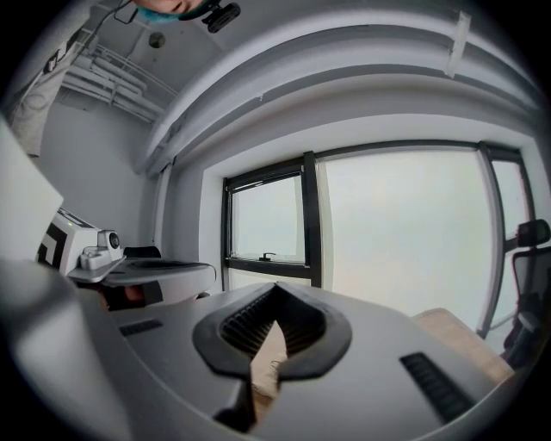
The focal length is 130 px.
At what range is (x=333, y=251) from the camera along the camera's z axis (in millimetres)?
884

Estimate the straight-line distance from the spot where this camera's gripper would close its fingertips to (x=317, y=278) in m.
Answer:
0.848

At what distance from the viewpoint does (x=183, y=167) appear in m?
1.388

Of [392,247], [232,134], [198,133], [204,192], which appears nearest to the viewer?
[392,247]

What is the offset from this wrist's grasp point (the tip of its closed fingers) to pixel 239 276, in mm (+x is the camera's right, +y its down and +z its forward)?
(-348, 544, 1115)

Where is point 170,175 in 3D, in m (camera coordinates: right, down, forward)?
(-1.330, -0.546, 1.354)

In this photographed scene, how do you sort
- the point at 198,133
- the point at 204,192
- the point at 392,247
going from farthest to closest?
the point at 204,192
the point at 198,133
the point at 392,247

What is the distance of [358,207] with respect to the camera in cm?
83.3

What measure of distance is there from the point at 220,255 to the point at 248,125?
4.033 feet

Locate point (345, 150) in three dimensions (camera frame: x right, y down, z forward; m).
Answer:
(0.534, -0.511, 0.843)

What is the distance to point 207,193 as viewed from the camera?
115.8 centimetres

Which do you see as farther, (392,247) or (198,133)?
(198,133)

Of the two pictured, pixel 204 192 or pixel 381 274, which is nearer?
pixel 381 274

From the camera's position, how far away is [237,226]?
4.386 feet

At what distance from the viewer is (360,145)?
0.791 m

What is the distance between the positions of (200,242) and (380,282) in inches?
57.52

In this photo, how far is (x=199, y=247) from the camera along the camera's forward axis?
1.041 meters

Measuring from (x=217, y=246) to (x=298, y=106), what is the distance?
1380 mm

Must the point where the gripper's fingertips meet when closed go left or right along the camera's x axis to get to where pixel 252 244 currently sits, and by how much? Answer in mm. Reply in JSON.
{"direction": "left", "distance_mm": 208}

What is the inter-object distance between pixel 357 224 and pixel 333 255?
0.282 m

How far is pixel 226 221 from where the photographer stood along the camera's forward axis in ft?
4.262

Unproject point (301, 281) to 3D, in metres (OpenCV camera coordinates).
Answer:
(0.205, 0.483, 0.920)

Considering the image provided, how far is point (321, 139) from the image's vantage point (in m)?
0.773

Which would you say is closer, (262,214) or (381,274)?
(381,274)

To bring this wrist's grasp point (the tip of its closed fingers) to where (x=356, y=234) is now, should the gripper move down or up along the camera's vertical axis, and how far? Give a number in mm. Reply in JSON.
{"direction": "down", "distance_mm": 65}

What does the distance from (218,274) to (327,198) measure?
123.2cm

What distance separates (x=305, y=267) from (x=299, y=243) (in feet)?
0.660
